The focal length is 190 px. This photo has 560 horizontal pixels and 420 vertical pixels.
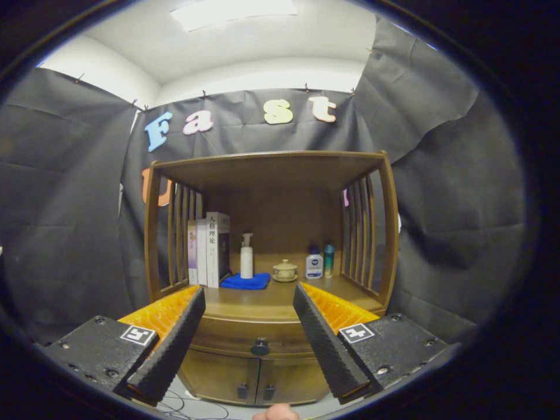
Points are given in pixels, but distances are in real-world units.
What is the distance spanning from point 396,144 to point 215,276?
1.097 meters

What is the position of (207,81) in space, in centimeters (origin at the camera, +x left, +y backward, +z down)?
(75.6, -158.3, -176.3)

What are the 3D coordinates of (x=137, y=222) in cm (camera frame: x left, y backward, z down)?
(87.4, -91.6, 8.8)

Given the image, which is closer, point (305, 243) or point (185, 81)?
point (305, 243)

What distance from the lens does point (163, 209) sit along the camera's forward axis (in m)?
0.933

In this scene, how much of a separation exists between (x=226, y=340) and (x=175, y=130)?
4.542 feet

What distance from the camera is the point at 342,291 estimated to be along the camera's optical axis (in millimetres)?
473

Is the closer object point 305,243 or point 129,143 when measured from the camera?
point 305,243

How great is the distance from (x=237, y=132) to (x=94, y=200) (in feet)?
3.364

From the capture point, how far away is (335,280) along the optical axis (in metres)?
0.595

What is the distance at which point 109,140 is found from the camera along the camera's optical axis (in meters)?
0.767

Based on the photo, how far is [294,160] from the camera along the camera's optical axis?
1.308ft

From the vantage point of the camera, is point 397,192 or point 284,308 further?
point 397,192

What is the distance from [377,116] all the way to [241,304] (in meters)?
1.287

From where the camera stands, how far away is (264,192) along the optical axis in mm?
710

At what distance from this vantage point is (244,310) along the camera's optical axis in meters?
0.360

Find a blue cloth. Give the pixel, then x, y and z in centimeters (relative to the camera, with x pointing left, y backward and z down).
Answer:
(246,282), at (9.6, -53.0, 25.6)

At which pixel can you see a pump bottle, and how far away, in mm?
(247,256), 626 mm

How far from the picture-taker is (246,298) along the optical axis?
43.5cm
